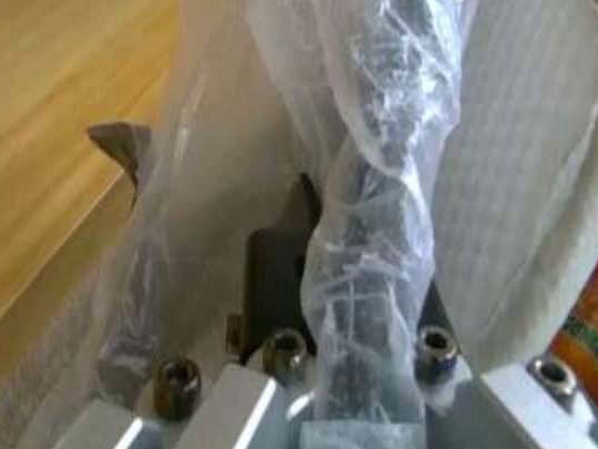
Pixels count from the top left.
From the camera's viewpoint, is the white slipper located at x=536, y=165 closer in than point x=416, y=174? nope
Range to point x=552, y=202? About 13.6 cm.
Tell me the distance from the camera to point x=59, y=292. About 32.8 cm.
Please determine how far apart point x=59, y=292 and the white slipper located at x=536, y=165 are. Straight line: 28.5 cm.
Work out how much farther point x=48, y=46 lies from the camera than point x=533, y=101 does. 19.5 cm.
Estimate the real-world distance between point x=48, y=46 and point x=48, y=151. Around 6.3 cm.
How far away does point x=328, y=134 sit from the point where this was shot? 12.4 cm from the camera.
Please report the distance between the lens and point x=48, y=151. Maybe 30.8 cm.
